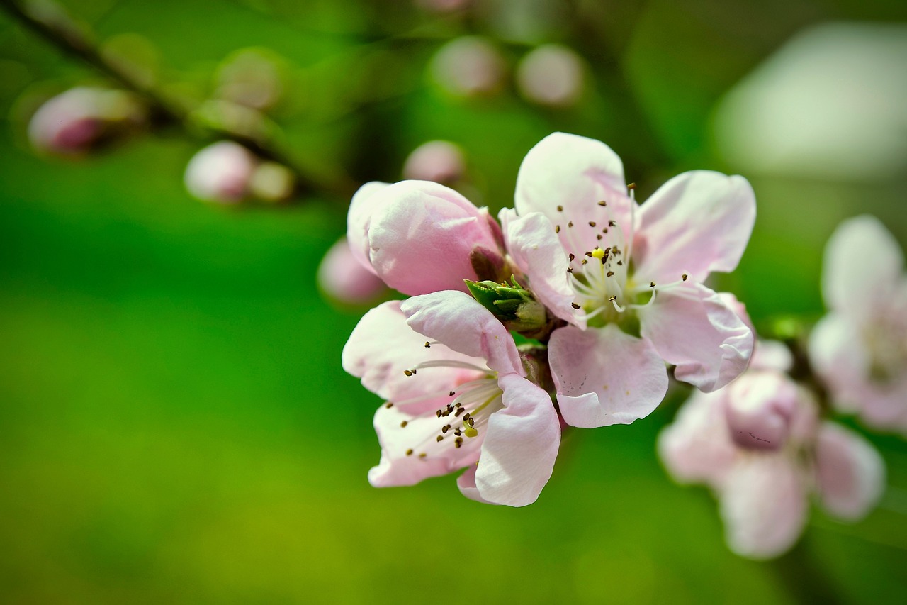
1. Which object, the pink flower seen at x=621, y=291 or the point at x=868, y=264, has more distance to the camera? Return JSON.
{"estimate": "point at x=868, y=264"}
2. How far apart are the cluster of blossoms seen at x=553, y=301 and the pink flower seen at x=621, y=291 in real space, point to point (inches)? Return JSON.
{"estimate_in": 0.8}
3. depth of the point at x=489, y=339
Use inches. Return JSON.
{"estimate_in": 4.2}
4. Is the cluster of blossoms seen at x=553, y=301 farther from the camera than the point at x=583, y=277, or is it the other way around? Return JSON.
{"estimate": "point at x=583, y=277"}
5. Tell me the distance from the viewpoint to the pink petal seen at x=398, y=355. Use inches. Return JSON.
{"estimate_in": 4.8}
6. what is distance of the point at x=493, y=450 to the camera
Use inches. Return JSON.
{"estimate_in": 4.1}
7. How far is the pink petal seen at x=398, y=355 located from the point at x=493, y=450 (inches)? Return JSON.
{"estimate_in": 0.9}
